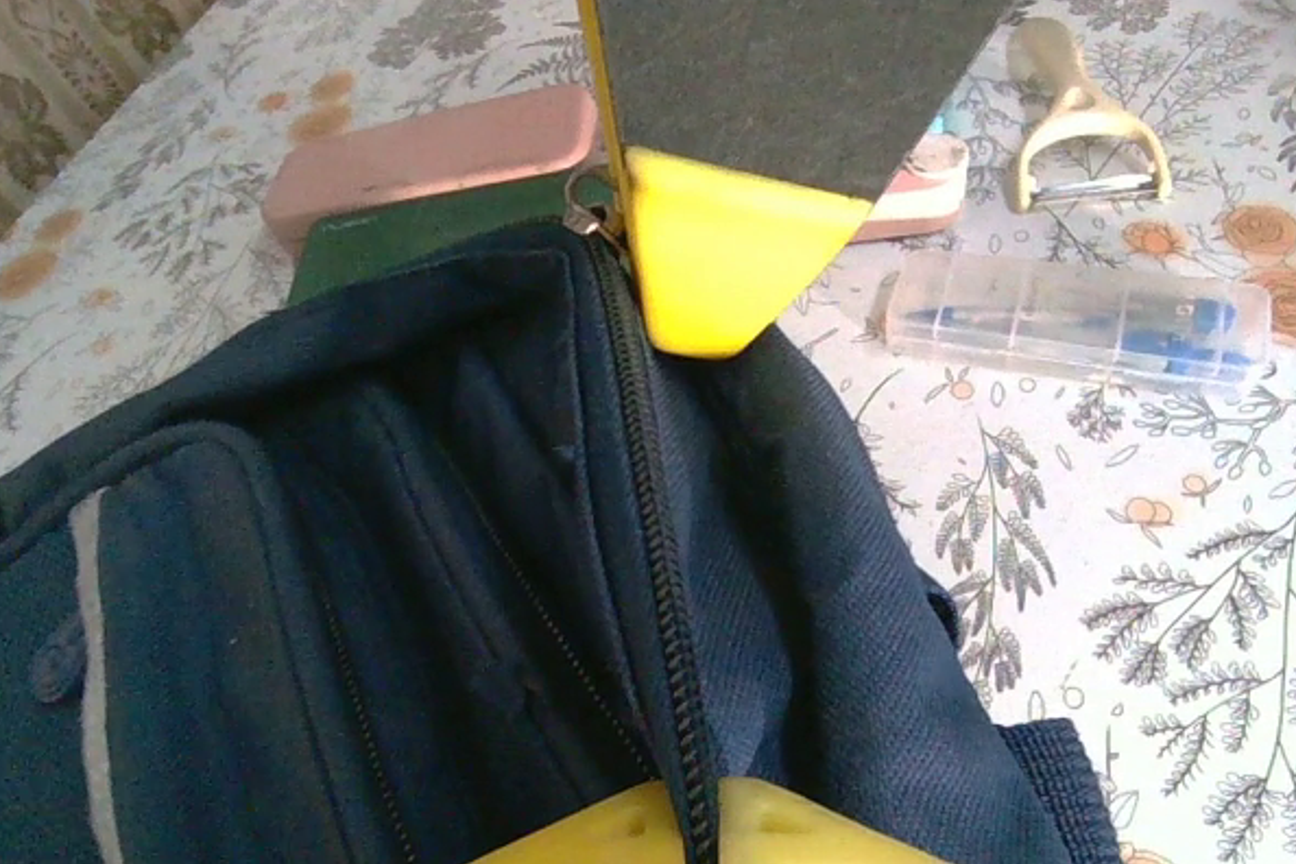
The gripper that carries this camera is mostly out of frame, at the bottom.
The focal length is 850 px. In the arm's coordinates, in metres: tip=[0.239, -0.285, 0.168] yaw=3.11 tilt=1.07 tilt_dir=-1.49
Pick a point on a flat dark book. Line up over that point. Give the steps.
Flat dark book: at (345, 258)
Going straight down, the gripper lands at: (706, 827)
Gap right in the picture ≈ -0.179 m
Gap up in the picture ≈ 0.282 m
Picture right, in the arm's axes = (cos(yaw), sin(yaw)) = (cos(3.11), sin(3.11)) = (-1.000, 0.032)
Picture up, in the arm's axes = (-sin(yaw), cos(yaw)) = (-0.032, -1.000)
Move = gap right · picture right + gap up · picture up = -0.179 · (-1.000, 0.032) + 0.282 · (-0.032, -1.000) = (0.170, -0.288) m
Goal = tip + move = (0.239, -0.285) + (0.170, -0.288) = (0.409, -0.573) m
Length of the move = √(0.170² + (-0.288)²) = 0.334 m
Lined up to begin with (within 0.02 m)? 0.334 ≥ 0.02, so no
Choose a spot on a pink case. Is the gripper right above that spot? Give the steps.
Pink case: at (433, 162)
Going straight down, the gripper lands at: (706, 827)
Gap right in the picture ≈ -0.145 m
Gap up in the picture ≈ 0.337 m
Picture right, in the arm's axes = (cos(yaw), sin(yaw)) = (cos(3.11), sin(3.11)) = (-1.000, 0.032)
Picture up, in the arm's axes = (-sin(yaw), cos(yaw)) = (-0.032, -1.000)
Move = gap right · picture right + gap up · picture up = -0.145 · (-1.000, 0.032) + 0.337 · (-0.032, -1.000) = (0.134, -0.342) m
Goal = tip + move = (0.239, -0.285) + (0.134, -0.342) = (0.373, -0.627) m
Length of the move = √(0.134² + (-0.342)²) = 0.367 m
Lined up (within 0.02 m)? 0.367 ≥ 0.02, so no
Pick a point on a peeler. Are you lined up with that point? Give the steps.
Peeler: at (1083, 127)
Going straight down, the gripper lands at: (706, 827)
Gap right in the picture ≈ 0.138 m
Gap up in the picture ≈ 0.305 m
Picture right, in the arm's axes = (cos(yaw), sin(yaw)) = (cos(3.11), sin(3.11)) = (-1.000, 0.032)
Picture up, in the arm's axes = (-sin(yaw), cos(yaw)) = (-0.032, -1.000)
Move = gap right · picture right + gap up · picture up = 0.138 · (-1.000, 0.032) + 0.305 · (-0.032, -1.000) = (-0.148, -0.301) m
Goal = tip + move = (0.239, -0.285) + (-0.148, -0.301) = (0.091, -0.586) m
Length of the move = √((-0.148)² + (-0.301)²) = 0.335 m
Lined up (within 0.02 m)? 0.335 ≥ 0.02, so no
